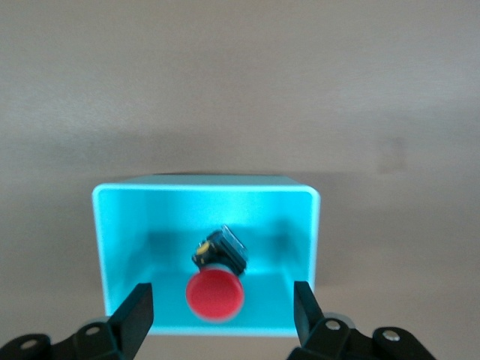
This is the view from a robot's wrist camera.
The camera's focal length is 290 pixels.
Determine the physical width of the red button. (in cm) -> 3.7
Which is closest to the camera between the red button and the cyan box? -> red button
